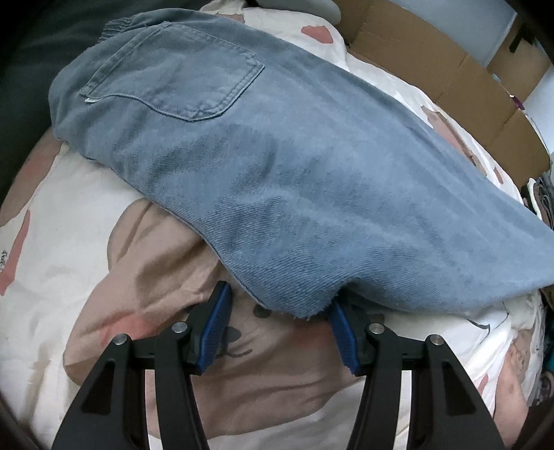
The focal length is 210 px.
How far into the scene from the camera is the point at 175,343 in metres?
0.067

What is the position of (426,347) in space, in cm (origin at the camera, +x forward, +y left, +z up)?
(6.2, -6.2, -4.9)

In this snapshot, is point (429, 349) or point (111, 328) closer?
point (429, 349)

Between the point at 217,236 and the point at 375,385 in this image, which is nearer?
the point at 375,385

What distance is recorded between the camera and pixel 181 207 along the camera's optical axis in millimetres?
129

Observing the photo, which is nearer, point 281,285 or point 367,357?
point 367,357

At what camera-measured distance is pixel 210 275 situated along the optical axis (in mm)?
125

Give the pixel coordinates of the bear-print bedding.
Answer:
(69,249)

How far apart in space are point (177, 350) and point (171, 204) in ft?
0.325

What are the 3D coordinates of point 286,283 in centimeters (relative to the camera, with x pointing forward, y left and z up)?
(10.3, -0.5, -2.6)

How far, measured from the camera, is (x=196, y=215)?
4.88 inches

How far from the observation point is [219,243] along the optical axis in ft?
0.388

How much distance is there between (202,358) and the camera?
0.065 metres

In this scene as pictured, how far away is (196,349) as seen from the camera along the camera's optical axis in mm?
68

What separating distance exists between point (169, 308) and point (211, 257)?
0.142 ft

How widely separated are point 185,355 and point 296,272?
0.065 m

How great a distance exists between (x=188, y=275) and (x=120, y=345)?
6.9 cm

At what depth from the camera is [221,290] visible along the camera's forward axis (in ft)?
0.349
